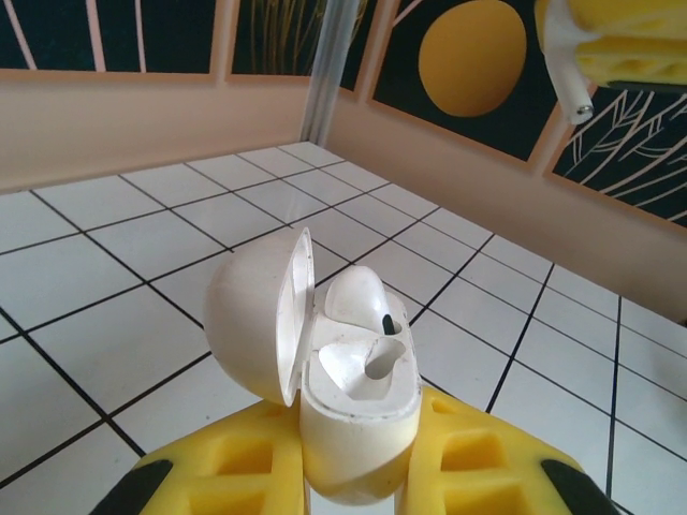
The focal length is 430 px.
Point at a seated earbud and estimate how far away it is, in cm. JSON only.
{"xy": [356, 295], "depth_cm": 8.8}
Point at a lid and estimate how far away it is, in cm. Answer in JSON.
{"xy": [261, 292], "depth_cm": 6.8}
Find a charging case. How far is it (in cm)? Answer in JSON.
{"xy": [275, 340], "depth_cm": 6.4}
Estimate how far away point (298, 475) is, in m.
0.060
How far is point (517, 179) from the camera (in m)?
0.713
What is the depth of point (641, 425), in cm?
39.4
